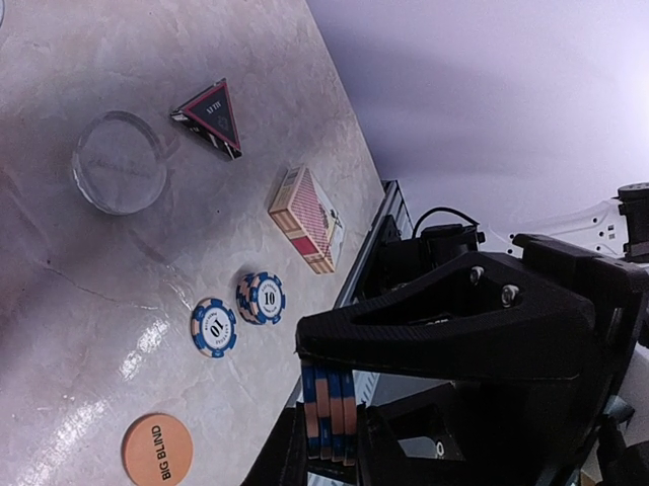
Can you tell how far pixel <585, 60> is from the camera, in m? Digits only.
0.423

Who's farther from the camera here, pixel <633, 228> or pixel <574, 231>?
pixel <574, 231>

Could you tell me how far apart pixel <633, 228> and pixel <585, 60> really are, in m? Digits only.
0.319

Depth estimate for pixel <614, 149>, please. (Unit: m) Digits only.
0.481

How much farther off is pixel <589, 159> than pixel <321, 207>, in m? Digits only.
0.164

In this picture, how far from the camera is pixel <537, 372>, in m? Digits only.
0.079

